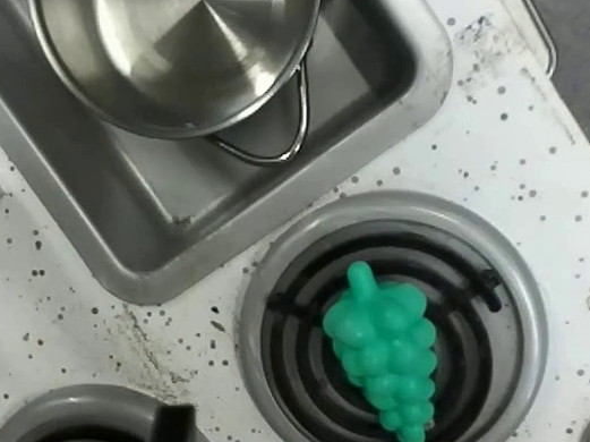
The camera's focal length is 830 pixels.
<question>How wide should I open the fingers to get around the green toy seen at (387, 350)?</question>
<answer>4.0 centimetres</answer>
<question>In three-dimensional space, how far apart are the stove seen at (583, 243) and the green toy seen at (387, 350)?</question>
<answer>10.2 centimetres</answer>
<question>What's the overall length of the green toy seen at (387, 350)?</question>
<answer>7.7 centimetres</answer>
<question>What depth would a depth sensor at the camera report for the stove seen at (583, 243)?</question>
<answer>35.7 centimetres</answer>
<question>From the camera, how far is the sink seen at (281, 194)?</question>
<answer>37.3 centimetres</answer>
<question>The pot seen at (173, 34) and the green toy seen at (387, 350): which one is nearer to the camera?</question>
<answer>the green toy</answer>
